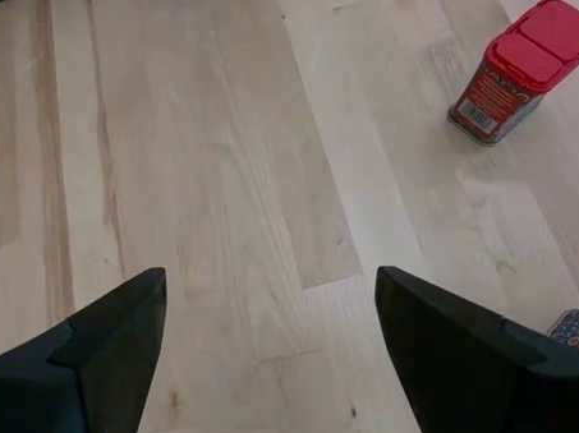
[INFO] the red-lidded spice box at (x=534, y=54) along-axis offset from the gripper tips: 0.184 m
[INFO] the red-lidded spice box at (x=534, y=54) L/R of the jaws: right
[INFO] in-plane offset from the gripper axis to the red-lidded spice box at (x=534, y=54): right: 0.184 m; up: 0.057 m
